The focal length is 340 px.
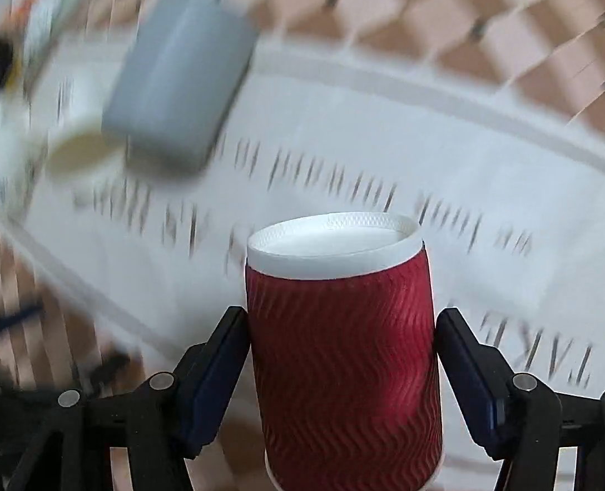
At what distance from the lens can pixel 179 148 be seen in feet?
0.60

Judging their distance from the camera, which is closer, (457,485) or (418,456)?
(418,456)

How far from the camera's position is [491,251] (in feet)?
0.58

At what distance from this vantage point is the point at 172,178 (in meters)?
0.24

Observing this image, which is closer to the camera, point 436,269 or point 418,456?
point 418,456

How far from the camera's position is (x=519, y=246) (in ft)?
0.56

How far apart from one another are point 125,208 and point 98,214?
1.39 inches

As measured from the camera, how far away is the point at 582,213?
0.16 meters

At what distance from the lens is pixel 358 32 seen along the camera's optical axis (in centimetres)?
21.5

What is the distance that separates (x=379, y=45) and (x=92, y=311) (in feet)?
1.00

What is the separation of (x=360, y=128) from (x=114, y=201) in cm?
20.0

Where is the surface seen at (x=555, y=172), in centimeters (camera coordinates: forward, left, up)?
(16.9, -15.9, 4.5)

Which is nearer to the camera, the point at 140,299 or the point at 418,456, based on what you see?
the point at 418,456

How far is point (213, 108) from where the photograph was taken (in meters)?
0.20

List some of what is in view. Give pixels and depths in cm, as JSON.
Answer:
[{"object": "red ribbed paper cup", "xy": [345, 381], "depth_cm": 8.9}]

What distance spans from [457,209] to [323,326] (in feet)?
0.44

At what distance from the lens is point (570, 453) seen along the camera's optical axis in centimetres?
14.6

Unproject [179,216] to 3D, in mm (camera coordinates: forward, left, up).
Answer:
(230, 87, 19)
